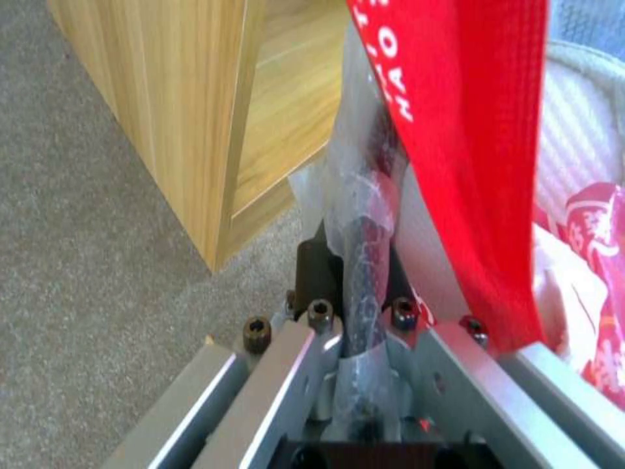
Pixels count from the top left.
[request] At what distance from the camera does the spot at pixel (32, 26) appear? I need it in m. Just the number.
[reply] 0.44
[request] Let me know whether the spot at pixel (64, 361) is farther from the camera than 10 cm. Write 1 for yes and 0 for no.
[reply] 1
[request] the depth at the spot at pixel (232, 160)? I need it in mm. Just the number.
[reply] 262
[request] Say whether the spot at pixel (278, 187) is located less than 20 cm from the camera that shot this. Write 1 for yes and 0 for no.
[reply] 0
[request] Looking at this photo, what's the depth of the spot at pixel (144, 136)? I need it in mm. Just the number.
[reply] 372
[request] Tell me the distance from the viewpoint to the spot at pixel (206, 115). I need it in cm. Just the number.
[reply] 25
